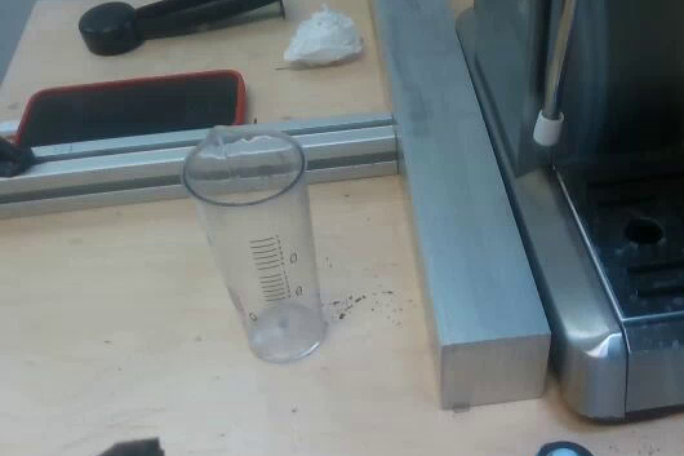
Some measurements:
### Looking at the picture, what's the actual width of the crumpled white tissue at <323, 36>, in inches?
~2.0 inches

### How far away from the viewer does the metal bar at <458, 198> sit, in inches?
~16.3 inches

